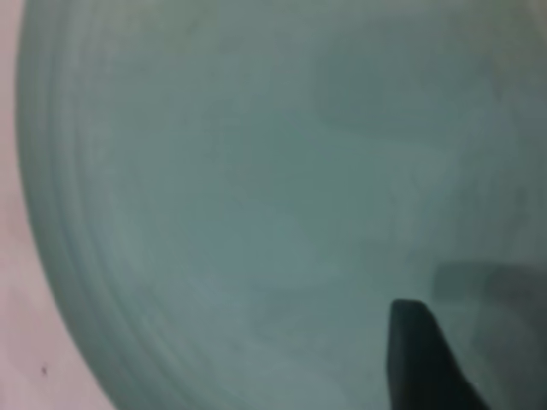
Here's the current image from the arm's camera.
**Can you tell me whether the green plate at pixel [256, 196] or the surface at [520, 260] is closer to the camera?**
the surface at [520, 260]

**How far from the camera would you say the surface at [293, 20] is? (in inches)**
5.4 inches

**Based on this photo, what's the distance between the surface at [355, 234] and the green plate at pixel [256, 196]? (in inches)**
1.4 inches

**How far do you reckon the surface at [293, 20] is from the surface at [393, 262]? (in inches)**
2.7 inches

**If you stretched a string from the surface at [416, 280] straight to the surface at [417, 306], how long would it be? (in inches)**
0.7 inches

